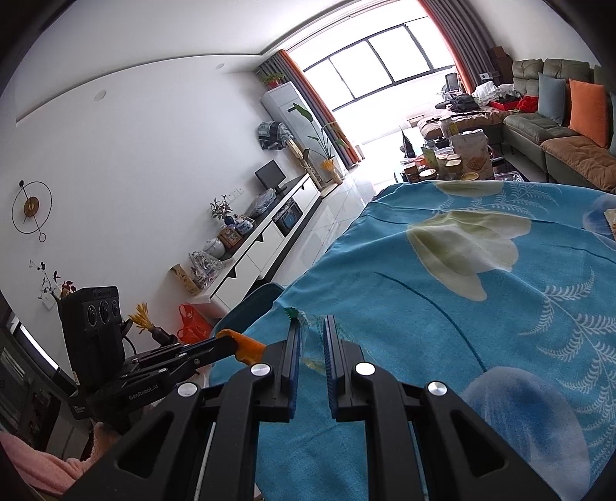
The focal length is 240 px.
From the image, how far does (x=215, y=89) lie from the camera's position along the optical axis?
2233 millimetres

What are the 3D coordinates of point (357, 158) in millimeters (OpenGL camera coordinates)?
(759, 1705, -3431)

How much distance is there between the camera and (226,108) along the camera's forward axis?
236.8 cm

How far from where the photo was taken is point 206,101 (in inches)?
83.64

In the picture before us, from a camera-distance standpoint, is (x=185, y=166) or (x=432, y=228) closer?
(x=432, y=228)

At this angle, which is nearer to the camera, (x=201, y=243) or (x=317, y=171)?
(x=201, y=243)

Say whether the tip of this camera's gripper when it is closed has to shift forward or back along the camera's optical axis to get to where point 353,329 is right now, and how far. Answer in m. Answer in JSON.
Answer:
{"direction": "forward", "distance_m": 0.091}

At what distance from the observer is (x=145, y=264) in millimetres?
1521

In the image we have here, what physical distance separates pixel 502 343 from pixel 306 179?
9.567ft

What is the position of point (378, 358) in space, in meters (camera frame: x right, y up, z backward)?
(0.057, -0.077, -0.180)

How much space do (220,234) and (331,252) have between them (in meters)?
1.883

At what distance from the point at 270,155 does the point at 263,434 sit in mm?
3199

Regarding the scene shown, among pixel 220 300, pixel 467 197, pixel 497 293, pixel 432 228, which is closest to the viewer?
pixel 497 293

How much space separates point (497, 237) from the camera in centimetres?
19.3

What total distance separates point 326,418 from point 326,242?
1941 millimetres

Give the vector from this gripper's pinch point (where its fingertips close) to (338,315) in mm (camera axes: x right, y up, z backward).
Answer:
(29, -15, -116)

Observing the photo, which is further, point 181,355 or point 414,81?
point 414,81

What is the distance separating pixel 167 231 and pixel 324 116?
2778mm

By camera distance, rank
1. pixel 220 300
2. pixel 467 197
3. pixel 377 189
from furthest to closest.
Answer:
pixel 377 189 > pixel 220 300 > pixel 467 197

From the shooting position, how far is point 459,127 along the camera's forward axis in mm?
1462

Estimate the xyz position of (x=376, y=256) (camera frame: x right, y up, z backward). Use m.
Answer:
(0.081, 0.012, -0.279)

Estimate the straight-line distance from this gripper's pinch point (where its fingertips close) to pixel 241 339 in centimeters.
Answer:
9.9

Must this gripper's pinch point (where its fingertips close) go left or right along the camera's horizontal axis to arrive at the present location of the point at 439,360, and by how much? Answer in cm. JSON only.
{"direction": "right", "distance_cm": 9.6}

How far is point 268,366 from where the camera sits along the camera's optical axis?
78mm

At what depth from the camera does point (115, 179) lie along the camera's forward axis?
135.8 centimetres

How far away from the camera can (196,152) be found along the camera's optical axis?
2.000m

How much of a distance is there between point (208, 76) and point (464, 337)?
3.553m
